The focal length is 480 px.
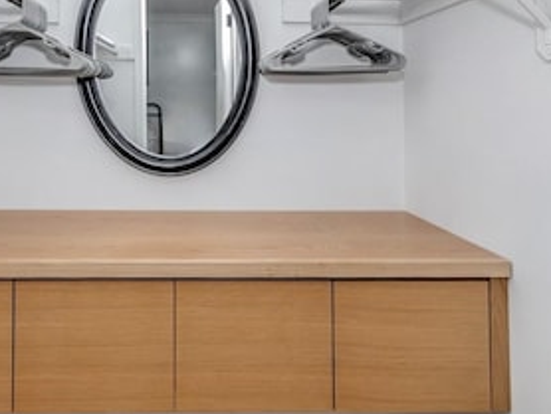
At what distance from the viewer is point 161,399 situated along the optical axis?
3.69ft

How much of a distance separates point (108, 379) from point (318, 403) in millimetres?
482

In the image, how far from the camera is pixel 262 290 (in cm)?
118

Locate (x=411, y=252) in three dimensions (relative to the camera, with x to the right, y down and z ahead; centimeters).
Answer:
(30, 10, 133)

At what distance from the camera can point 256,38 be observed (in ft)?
5.70

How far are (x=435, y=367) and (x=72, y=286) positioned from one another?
0.85 metres

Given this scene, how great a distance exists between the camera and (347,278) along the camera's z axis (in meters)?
1.23

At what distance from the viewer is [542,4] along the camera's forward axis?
1165 millimetres

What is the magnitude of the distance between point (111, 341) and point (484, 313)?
2.81ft

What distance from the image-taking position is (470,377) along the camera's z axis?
132 centimetres

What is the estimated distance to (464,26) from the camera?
1.47 meters

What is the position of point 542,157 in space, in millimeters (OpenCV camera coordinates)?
(528, -118, 1221)

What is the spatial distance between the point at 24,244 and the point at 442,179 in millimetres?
1242

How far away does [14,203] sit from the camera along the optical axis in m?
1.56

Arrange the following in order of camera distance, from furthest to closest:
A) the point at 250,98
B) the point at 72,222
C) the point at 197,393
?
the point at 250,98
the point at 72,222
the point at 197,393

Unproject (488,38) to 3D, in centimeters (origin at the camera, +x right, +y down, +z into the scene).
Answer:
(50, -43, 137)

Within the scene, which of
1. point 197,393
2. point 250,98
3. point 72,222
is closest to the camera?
point 197,393

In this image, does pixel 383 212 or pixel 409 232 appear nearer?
pixel 409 232

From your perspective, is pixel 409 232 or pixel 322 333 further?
pixel 409 232

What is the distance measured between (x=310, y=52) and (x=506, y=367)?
3.55 ft

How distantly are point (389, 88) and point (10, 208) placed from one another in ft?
4.72

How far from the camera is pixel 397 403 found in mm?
1271

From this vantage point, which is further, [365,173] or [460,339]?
[365,173]
